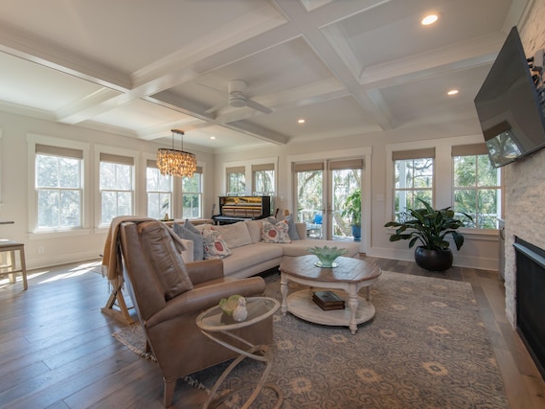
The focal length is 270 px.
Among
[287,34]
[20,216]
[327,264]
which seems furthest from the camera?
[20,216]

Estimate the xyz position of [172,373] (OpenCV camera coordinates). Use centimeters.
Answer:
(-58, 98, 154)

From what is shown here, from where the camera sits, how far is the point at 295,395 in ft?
5.26

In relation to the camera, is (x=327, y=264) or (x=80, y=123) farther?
(x=80, y=123)

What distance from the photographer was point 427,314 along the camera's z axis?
275 cm

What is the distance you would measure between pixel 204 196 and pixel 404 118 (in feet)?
17.3

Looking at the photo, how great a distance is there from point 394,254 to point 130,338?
4776 millimetres

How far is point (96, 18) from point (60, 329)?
9.04 ft

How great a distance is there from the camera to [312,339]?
2.23m

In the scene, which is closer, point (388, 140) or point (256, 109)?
point (256, 109)

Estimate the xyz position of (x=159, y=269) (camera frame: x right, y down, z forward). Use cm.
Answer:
(-71, 41, 165)

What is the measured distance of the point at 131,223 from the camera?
1573mm

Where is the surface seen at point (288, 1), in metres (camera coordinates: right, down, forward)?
(0.11, -1.45, 1.90)

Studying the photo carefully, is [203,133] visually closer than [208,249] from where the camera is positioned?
No

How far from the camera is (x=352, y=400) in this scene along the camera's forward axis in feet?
5.16

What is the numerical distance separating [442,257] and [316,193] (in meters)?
2.88

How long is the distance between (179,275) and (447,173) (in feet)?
16.6

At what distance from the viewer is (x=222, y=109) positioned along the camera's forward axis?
442 centimetres

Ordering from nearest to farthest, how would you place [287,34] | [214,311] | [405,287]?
[214,311] < [287,34] < [405,287]

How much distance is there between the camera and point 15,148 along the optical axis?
428 cm

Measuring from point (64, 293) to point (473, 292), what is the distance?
5.12 metres

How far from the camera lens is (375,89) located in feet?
11.3

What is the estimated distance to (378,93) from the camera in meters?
3.81
